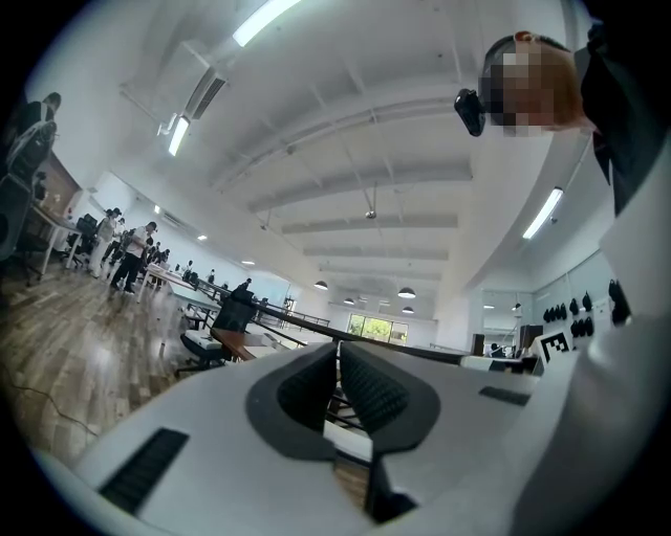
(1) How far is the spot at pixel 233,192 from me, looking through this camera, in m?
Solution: 3.70 metres
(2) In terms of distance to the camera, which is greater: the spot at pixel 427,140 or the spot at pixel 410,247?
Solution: the spot at pixel 410,247
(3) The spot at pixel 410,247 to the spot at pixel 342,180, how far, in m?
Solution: 2.92 metres
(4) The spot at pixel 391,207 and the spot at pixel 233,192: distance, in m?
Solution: 4.18 metres
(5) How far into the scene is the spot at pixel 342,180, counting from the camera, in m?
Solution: 2.94 metres
